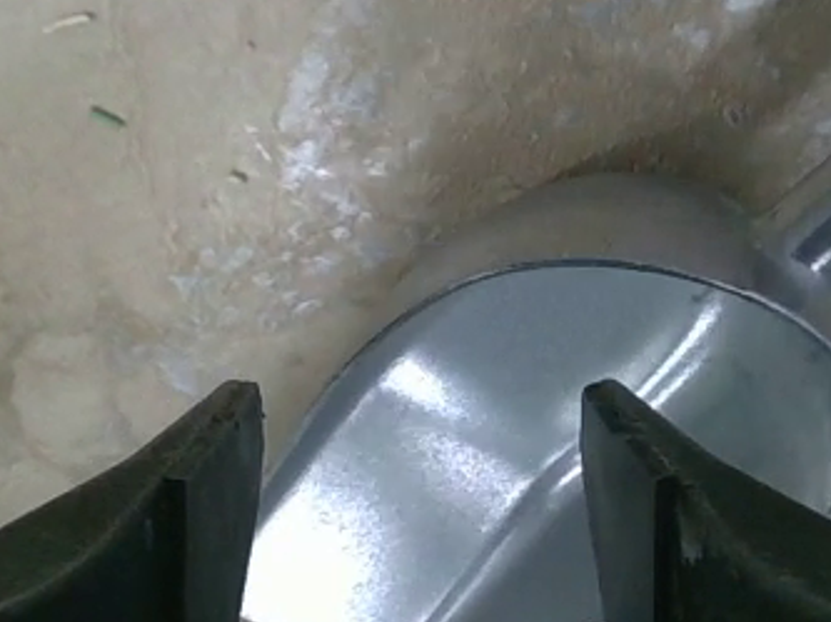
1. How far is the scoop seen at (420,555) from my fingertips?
6.0 cm away.
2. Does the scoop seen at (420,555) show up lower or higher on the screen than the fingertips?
The scoop seen at (420,555) is lower in the 2D image.
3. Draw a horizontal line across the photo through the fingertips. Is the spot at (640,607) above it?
No.
